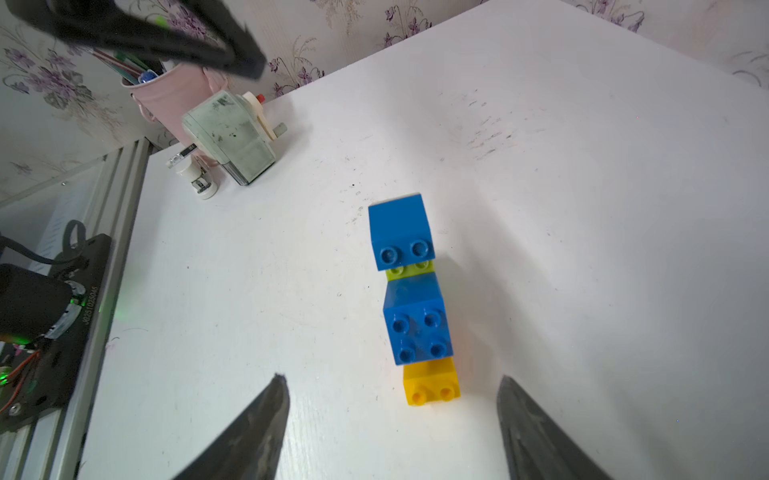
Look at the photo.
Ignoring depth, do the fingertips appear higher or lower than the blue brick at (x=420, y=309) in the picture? Lower
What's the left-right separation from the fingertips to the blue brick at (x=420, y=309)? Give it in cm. 1.7cm to the right
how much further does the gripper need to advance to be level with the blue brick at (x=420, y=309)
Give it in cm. Approx. 4.7cm
